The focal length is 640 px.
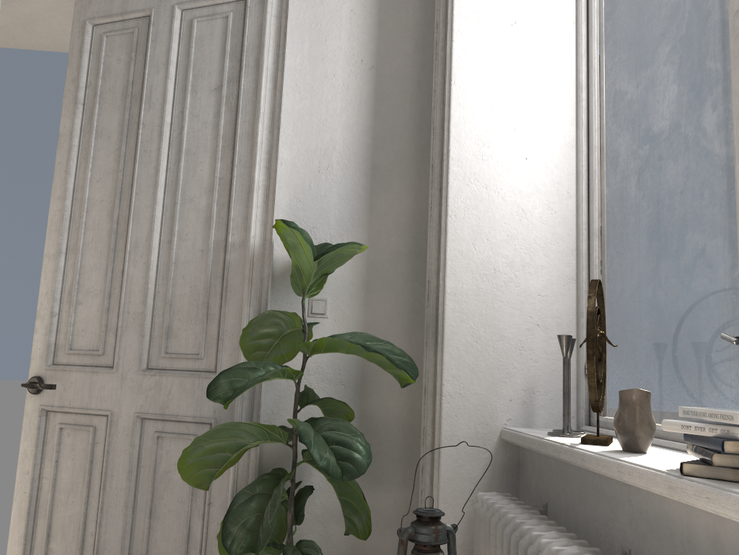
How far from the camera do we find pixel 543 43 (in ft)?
7.64

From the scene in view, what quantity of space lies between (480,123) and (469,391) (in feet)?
3.08

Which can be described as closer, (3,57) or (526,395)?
(526,395)

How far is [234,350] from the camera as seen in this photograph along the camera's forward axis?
8.11ft

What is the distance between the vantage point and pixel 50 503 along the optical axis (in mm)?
2654

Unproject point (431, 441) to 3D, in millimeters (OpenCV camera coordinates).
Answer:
(212, 538, 2170)

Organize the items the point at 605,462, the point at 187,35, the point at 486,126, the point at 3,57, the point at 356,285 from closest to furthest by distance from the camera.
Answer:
the point at 605,462 < the point at 486,126 < the point at 356,285 < the point at 187,35 < the point at 3,57

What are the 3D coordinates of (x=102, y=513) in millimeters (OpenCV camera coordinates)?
(-1065, 917, 2550)

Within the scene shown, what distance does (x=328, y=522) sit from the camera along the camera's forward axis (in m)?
2.39

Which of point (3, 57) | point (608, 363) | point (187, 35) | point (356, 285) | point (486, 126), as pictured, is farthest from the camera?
point (3, 57)

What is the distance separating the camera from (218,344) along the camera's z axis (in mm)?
2521

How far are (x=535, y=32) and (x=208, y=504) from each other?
2.12m

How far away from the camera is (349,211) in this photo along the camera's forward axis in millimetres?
2563

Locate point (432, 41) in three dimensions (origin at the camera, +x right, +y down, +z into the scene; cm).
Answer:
(27, -102, 270)

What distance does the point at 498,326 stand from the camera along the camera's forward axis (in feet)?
7.11

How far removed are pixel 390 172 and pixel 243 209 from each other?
612 mm

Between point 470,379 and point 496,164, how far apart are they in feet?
2.47

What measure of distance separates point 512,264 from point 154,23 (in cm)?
194

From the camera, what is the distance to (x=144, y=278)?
2.66 m

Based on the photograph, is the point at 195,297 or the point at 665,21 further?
the point at 195,297

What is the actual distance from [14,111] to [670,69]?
42.7 metres

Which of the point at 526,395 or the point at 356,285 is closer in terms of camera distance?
the point at 526,395

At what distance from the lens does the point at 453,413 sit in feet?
6.93
